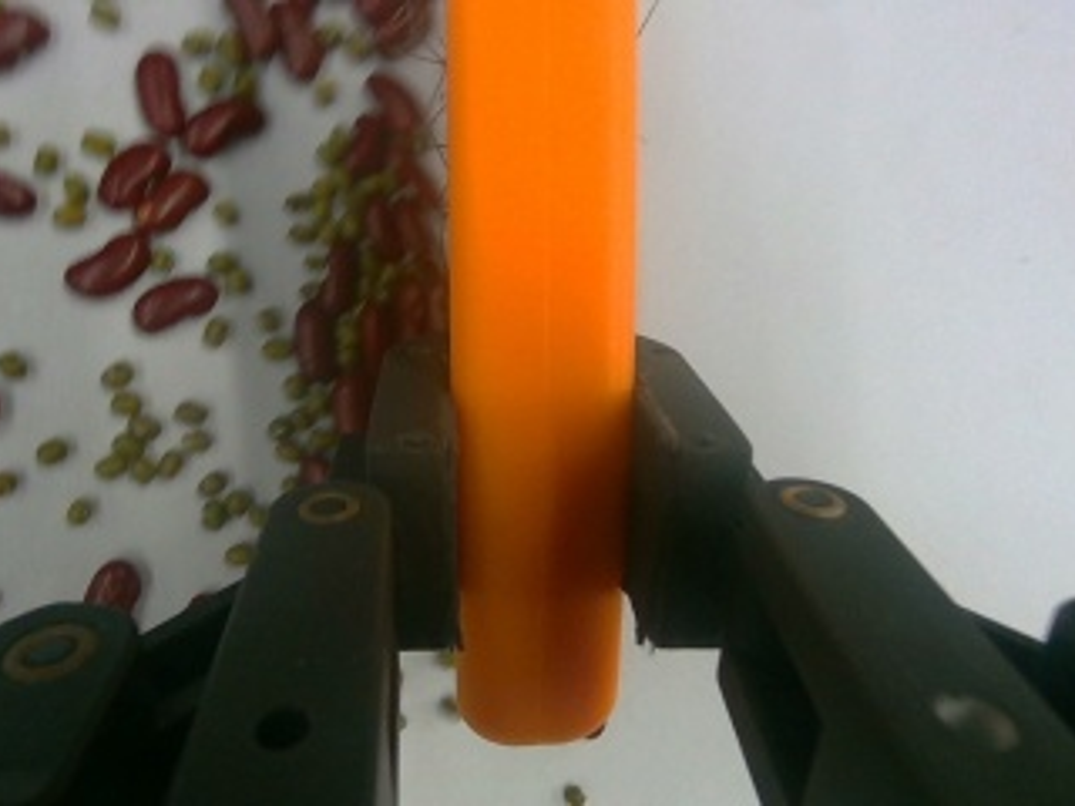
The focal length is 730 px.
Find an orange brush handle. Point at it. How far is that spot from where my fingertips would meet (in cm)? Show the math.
Where the fingertips would meet: at (530, 445), depth: about 11.2 cm
Orange brush handle: at (539, 52), depth: about 6.8 cm
Ahead = object depth - fingertip depth = 6.8 - 11.2 = -4.4 cm
Right of the fingertips: about -0.3 cm
Down from the fingertips: about -3.9 cm
Straight-line distance = sqrt(ahead^2 + right^2 + down^2) = sqrt((-4.4)^2 + (-0.3)^2 + (-3.9)^2) = 5.9 cm
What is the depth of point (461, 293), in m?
0.07
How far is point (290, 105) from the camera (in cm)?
14.3
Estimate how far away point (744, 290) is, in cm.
18.5
